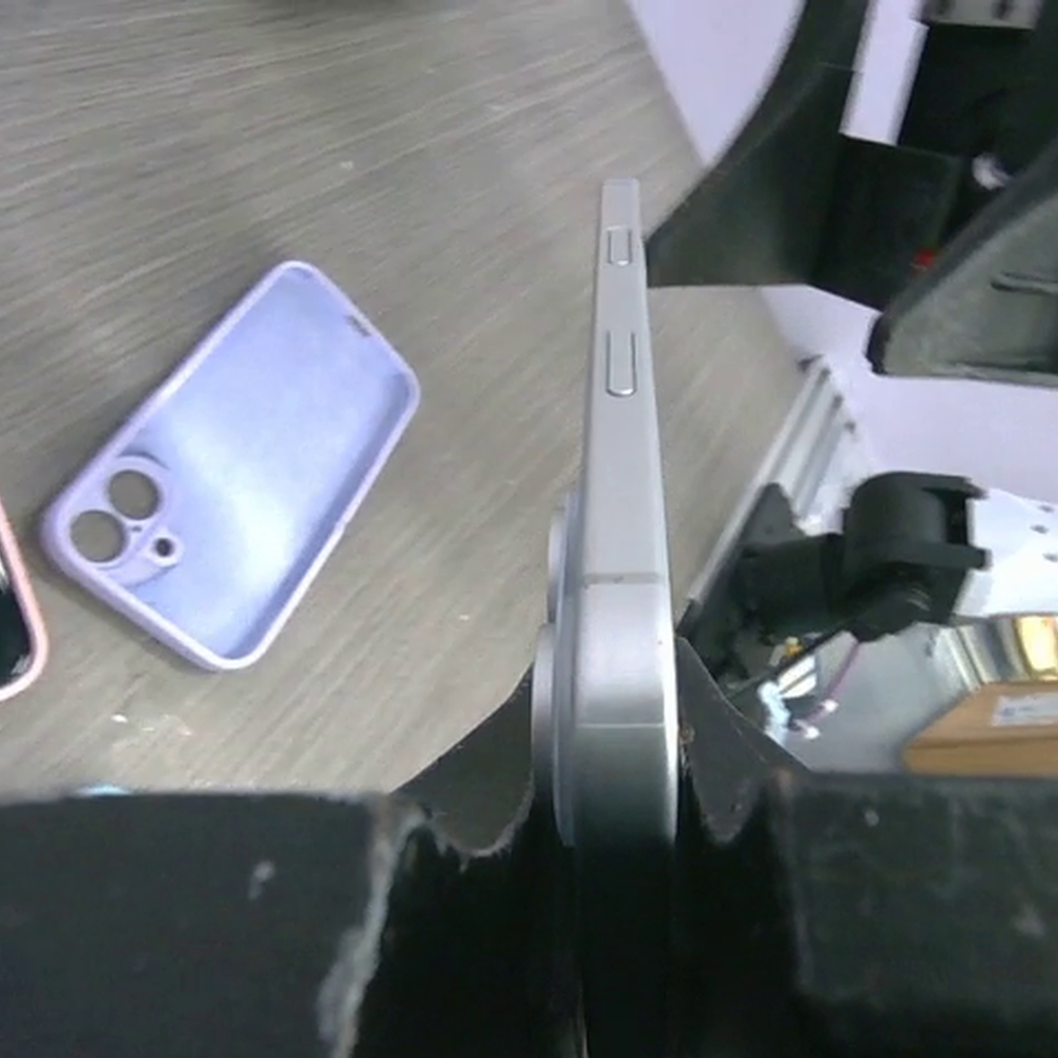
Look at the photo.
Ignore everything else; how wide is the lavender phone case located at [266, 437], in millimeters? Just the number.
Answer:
78
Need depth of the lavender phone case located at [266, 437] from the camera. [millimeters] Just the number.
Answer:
315
